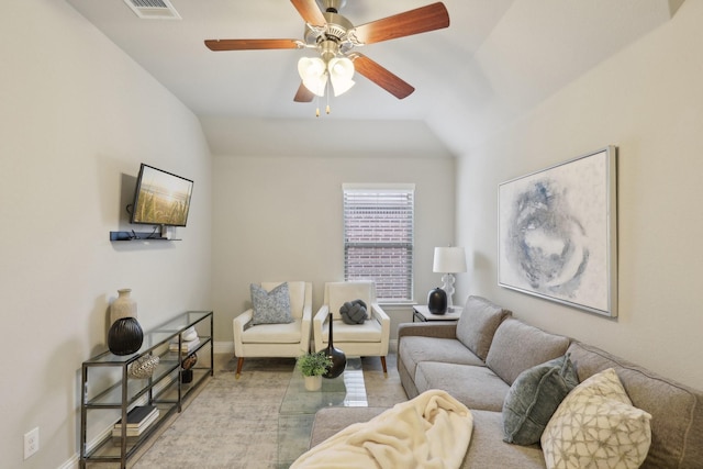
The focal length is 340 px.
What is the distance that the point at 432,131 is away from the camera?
421 centimetres

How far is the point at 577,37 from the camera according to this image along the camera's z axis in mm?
1941

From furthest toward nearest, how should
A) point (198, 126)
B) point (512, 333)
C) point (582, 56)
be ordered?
point (198, 126) → point (512, 333) → point (582, 56)

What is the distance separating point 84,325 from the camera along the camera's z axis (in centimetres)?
221

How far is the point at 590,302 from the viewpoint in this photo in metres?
2.03

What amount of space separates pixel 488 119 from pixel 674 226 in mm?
1998

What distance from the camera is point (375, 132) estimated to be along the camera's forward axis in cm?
420

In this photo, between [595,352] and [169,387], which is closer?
[595,352]

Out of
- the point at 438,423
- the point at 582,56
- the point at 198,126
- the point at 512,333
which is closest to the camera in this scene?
the point at 438,423

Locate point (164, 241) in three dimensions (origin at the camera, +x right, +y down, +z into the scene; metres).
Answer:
(-1.79, 0.06, 3.22)

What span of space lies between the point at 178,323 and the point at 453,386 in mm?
2492

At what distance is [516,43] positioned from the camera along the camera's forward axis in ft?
7.39

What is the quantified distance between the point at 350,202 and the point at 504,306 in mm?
2323

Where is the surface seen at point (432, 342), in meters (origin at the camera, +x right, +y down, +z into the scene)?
(0.75, 1.00, 3.13)

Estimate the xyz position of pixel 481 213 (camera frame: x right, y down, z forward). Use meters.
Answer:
(1.44, -0.23, 3.73)

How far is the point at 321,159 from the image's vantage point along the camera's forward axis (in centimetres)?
453

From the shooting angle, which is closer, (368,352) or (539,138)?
(539,138)

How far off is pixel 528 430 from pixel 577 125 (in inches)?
73.1

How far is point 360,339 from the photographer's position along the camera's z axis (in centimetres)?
356

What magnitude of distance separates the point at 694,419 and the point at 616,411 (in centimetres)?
26

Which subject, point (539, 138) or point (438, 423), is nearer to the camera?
point (438, 423)

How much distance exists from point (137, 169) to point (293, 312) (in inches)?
91.4

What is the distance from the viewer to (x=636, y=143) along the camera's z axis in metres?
1.77
